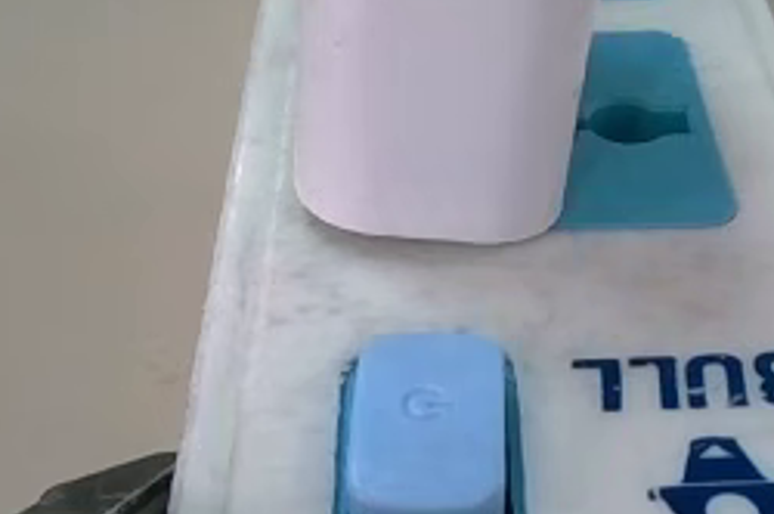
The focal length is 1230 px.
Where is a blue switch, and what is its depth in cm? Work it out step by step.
Position in the image: (419, 447)
Endpoints: (339, 445), (515, 445)
Size in the image = 515 - 339 = 176 px
Actual size ≈ 1.1 cm
Depth = focal length × actual size / size in the image = 1230 × 1.1 / 176 = 7.7 cm
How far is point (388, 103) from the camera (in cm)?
9.0
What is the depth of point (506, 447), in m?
0.08
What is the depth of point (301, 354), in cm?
9.0
